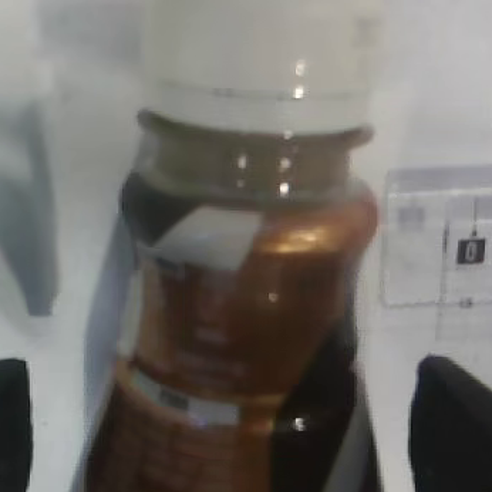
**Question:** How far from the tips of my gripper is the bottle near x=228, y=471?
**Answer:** ~24 mm.

